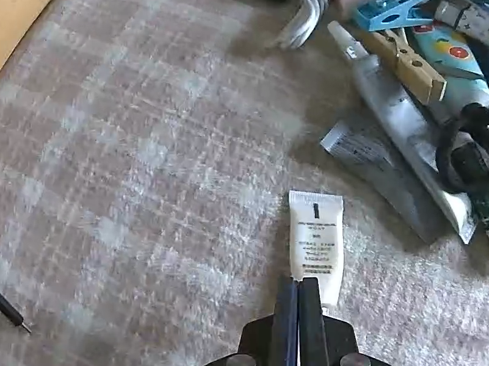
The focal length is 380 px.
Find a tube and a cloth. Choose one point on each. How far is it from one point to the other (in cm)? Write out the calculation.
Tube: at (315, 243), depth ≈ 13.1 cm
Cloth: at (121, 173), depth ≈ 12.2 cm
Offset across the image ≈ 7.3 cm
Depth offset = 13.1 - 12.2 = 0.9 cm
Straight-line distance = sqrt(offset across the image^2 + depth offset^2) = sqrt(7.3^2 + 0.9^2) = 7.4 cm
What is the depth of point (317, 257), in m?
0.130
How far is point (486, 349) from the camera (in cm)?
12.8
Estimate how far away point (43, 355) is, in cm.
9.8
